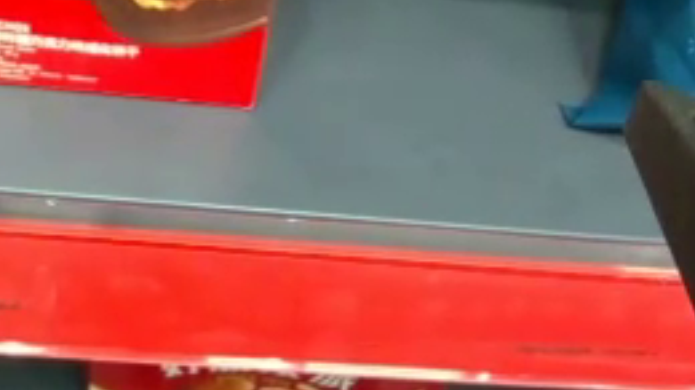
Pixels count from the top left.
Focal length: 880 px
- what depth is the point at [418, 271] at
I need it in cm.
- roughly 28 cm
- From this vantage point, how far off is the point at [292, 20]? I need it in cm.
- roughly 36 cm
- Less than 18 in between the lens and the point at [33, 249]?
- yes
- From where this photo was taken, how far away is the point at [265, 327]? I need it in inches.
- roughly 11 in
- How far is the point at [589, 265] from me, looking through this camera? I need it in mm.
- roughly 299 mm
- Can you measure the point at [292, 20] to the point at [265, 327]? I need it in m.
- roughly 0.14 m
